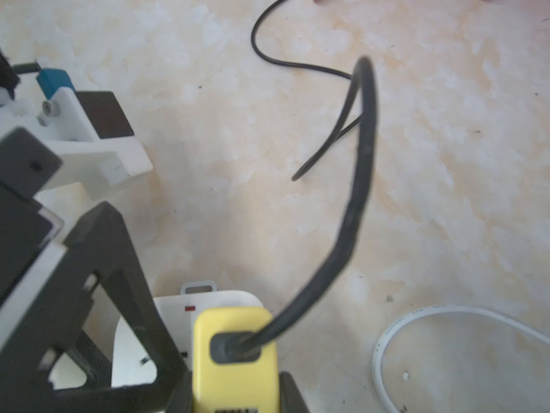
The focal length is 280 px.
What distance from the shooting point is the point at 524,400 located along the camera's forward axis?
147 mm

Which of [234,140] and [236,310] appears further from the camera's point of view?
[234,140]

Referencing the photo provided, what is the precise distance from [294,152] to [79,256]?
140 mm

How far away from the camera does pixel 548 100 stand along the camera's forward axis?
0.686 feet

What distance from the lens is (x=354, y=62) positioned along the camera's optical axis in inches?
8.44

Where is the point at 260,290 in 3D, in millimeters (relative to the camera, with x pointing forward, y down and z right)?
(154, 44, -9)

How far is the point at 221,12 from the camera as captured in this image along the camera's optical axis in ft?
0.743

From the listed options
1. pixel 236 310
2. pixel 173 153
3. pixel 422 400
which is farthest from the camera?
pixel 173 153

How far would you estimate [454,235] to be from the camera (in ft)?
0.569

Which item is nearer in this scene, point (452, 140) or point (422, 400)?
point (422, 400)

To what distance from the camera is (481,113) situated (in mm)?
204

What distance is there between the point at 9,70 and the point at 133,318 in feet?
0.330

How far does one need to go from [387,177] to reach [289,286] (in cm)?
8.9

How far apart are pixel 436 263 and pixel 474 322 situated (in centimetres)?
3.1

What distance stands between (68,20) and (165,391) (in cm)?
28.1

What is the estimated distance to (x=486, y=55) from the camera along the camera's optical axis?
0.724 feet

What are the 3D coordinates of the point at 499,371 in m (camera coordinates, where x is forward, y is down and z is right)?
(0.151, 0.076, 0.110)

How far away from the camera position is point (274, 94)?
201mm

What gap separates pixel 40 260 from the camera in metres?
0.065

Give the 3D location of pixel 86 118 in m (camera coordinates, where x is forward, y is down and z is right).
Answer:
(0.113, -0.036, -0.084)

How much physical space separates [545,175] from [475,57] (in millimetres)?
89

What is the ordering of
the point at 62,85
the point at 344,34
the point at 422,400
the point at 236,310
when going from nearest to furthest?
the point at 236,310, the point at 62,85, the point at 422,400, the point at 344,34

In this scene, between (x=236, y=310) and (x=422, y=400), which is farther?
(x=422, y=400)
